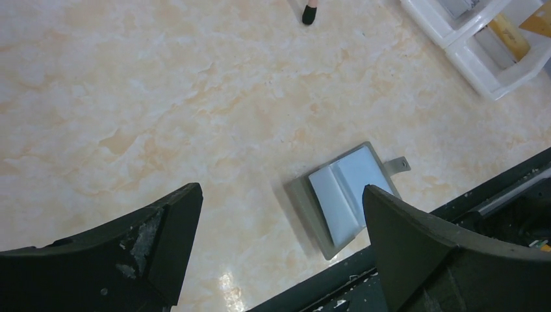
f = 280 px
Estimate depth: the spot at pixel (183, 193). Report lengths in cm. The spot at pixel (183, 193) is at a depth of 12.7 cm.
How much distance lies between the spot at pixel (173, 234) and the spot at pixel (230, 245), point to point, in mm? The actual distance between the spot at pixel (173, 234) and the spot at pixel (230, 245) is close to 242 mm.
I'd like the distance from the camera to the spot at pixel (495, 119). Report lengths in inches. Relative to the camera, the spot at pixel (495, 119) sits at a depth of 19.6 in.
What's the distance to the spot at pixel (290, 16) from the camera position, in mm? The spot at pixel (290, 16) appears at a camera distance of 437 mm.
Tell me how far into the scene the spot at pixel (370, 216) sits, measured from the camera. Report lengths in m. The spot at pixel (370, 216) appears at a camera distance of 0.136 m.
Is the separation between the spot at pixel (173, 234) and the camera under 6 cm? No
